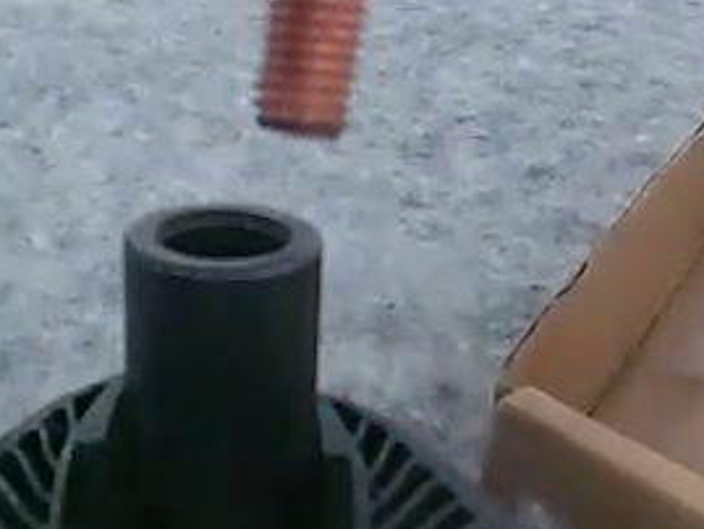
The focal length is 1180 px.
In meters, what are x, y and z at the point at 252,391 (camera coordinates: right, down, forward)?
(-0.009, 0.011, 0.106)

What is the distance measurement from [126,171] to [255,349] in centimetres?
16.0

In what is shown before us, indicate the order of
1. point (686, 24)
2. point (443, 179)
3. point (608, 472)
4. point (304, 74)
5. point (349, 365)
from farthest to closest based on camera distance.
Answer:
point (686, 24), point (443, 179), point (349, 365), point (608, 472), point (304, 74)

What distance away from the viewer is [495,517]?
10.0cm

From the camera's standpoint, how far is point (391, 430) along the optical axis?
4.45 inches

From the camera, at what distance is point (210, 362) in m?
0.104

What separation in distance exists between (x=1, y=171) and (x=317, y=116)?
0.172m

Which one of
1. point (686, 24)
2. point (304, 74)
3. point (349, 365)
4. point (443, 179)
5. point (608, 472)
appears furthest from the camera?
point (686, 24)

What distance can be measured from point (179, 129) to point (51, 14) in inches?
2.72

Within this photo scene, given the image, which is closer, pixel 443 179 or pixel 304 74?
pixel 304 74

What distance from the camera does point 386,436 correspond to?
114 millimetres

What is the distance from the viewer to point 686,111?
0.304 m

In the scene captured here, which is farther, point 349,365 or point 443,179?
point 443,179

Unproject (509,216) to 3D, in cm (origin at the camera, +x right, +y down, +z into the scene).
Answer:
(3.4, -1.1, 25.8)

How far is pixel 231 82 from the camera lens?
0.964 feet

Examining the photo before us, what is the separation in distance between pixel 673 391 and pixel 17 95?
163 mm

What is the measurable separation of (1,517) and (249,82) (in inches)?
8.15

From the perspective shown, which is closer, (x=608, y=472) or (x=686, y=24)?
(x=608, y=472)

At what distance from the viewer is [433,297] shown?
0.233m

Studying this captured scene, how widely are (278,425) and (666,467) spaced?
5.7 centimetres

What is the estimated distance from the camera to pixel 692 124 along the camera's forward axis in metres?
0.299

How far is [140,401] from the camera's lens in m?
0.109

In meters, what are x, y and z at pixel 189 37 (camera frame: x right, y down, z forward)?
(-0.043, -0.061, 0.310)
